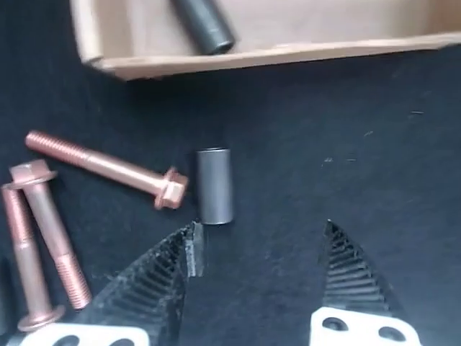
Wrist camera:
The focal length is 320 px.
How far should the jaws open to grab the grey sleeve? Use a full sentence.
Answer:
The span of the grey sleeve from edge to edge is 1.7 centimetres.
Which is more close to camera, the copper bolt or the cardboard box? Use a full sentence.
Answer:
Comparing the copper bolt and the cardboard box, the smaller distance from the camera belongs to the cardboard box.
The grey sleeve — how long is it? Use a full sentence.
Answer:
The object referred to as the grey sleeve is roughly 3.7 centimetres long.
